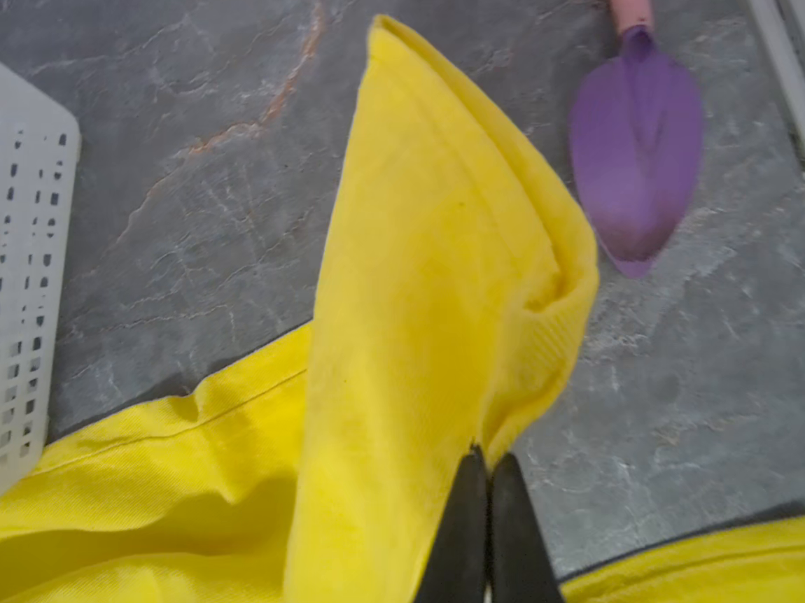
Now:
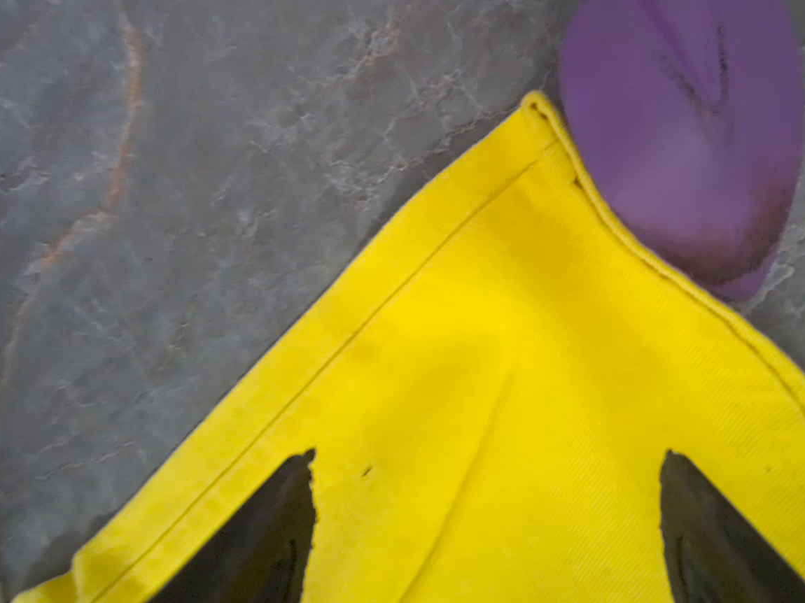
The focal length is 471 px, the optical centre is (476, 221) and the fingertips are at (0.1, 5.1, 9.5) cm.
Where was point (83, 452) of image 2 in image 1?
[176, 308]
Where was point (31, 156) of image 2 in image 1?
[207, 72]
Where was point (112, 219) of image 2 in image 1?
[263, 131]
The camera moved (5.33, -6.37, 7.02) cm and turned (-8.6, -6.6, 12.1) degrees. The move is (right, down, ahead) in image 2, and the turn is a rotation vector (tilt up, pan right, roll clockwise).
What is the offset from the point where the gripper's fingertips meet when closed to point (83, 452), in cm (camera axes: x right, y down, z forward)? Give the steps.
In image 1: (176, 308)
Lens distortion: small
Without the rotation = (176, 308) rotated by (8.6, 6.6, -12.1) degrees = (268, 284)
Parallax in x = 268 − 83 = 185 px
Pixels from centre = 268 − 476 = -208 px
Depth = (focal length × move right − pixels from centre × move ahead) ÷ parallax = (471 × 5.33 − (-208) × 7.02) ÷ 185 = (2510.43 − (-1460.16)) ÷ 185 = 3970.59 ÷ 185 = 21.5 cm
Right of the camera ≈ -18.0 cm
Down from the camera ≈ 9.9 cm
Offset = (right, down, depth) − fingertips = (-18.0, 9.9, 21.5) − (0.1, 5.1, 9.5) = (-18.1, 4.8, 12.0) cm
Between the fingers? no
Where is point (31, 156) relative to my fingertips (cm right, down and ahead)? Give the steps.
In image 1: (207, 72)
Lens distortion: small
Without the rotation = (207, 72) rotated by (8.6, 6.6, -12.1) degrees = (232, 57)
Parallax in x = 232 − 31 = 201 px
Pixels from centre = 232 − 476 = -244 px
Depth = (focal length × move right − pixels from centre × move ahead) ÷ parallax = (471 × 5.33 − (-244) × 7.02) ÷ 201 = (2510.43 − (-1712.88)) ÷ 201 = 4223.31 ÷ 201 = 21.0 cm
Right of the camera ≈ -19.9 cm
Down from the camera ≈ -2.7 cm
Offset = (right, down, depth) − fingertips = (-19.9, -2.7, 21.0) − (0.1, 5.1, 9.5) = (-20.0, -7.8, 11.5) cm
Between the fingers? no
